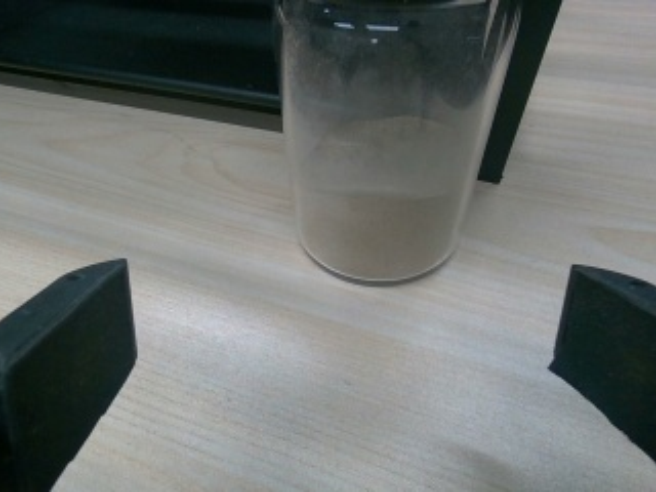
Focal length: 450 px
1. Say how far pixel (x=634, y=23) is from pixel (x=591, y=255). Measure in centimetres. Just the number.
26.7
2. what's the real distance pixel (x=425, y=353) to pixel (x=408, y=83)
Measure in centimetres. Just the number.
8.7
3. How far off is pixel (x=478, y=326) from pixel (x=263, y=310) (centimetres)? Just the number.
7.7
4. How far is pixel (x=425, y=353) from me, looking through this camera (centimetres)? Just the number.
15.3
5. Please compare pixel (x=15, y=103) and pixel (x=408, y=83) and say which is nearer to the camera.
pixel (x=408, y=83)
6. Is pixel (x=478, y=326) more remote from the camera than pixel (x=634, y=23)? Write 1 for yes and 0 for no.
0
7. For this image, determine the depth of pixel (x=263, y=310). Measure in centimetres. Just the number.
16.4
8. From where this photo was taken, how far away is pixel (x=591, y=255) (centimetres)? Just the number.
18.5
